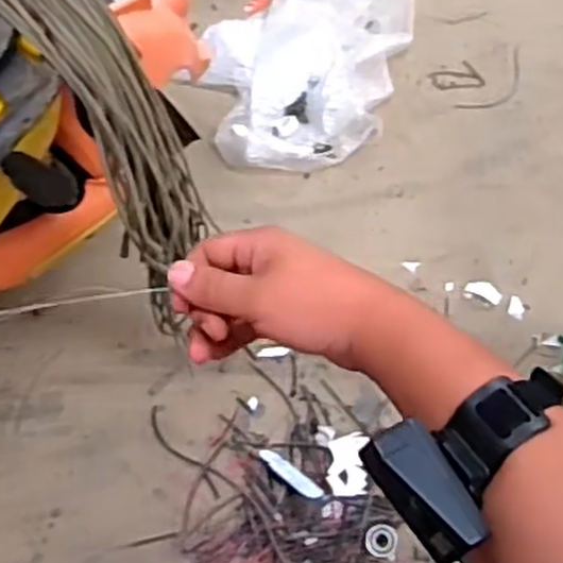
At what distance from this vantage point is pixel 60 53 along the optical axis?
625 millimetres

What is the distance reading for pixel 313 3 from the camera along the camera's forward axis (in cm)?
144.9

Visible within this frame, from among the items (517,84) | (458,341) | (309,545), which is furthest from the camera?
(517,84)

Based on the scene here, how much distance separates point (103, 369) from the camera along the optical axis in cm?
109.5

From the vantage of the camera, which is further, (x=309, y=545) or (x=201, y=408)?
(x=201, y=408)

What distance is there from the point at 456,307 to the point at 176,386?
0.380 m

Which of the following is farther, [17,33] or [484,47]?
[484,47]

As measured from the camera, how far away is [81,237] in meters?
0.976

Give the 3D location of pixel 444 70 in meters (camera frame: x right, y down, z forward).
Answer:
(0.270, -0.348, 1.365)

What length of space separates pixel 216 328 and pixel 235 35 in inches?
39.17

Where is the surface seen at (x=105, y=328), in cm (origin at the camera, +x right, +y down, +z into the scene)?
(-22.8, 6.2, 111.7)

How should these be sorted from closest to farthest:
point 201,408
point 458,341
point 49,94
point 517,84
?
point 458,341
point 49,94
point 201,408
point 517,84

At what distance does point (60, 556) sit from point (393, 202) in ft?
2.134

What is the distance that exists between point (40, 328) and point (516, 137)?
2.415ft

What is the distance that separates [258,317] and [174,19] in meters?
0.625

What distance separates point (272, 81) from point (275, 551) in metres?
0.720

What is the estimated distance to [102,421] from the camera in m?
1.044

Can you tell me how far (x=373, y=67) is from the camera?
135.0 centimetres

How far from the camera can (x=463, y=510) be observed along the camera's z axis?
393 millimetres

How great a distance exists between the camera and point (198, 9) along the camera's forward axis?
4.824 ft

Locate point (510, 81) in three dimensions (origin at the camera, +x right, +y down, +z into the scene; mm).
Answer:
(376, -328, 1344)

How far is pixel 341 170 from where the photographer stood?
125.9 cm
